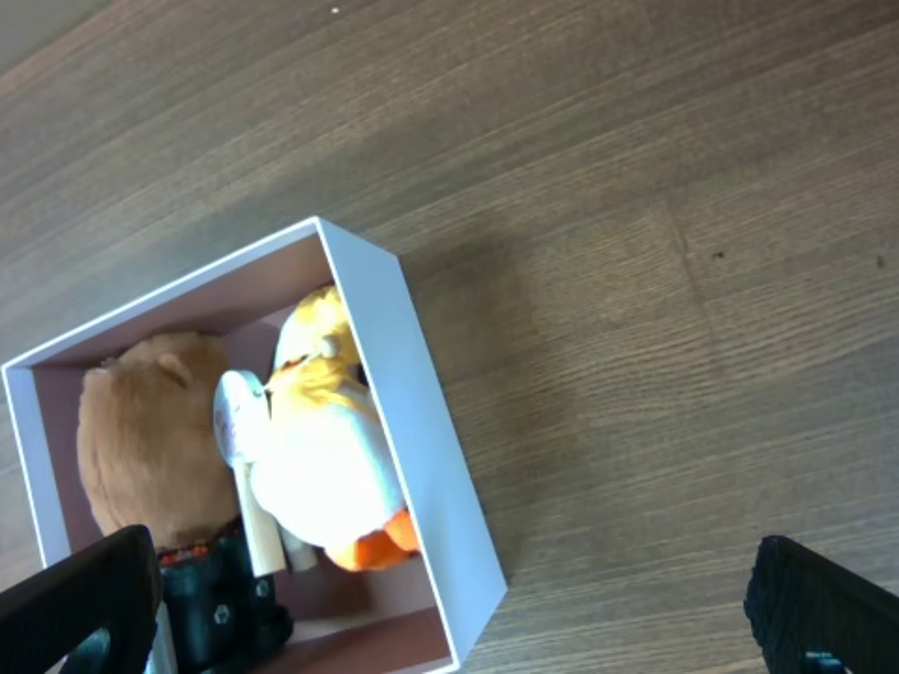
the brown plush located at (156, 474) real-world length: 10 centimetres
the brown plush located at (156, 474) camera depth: 28 centimetres
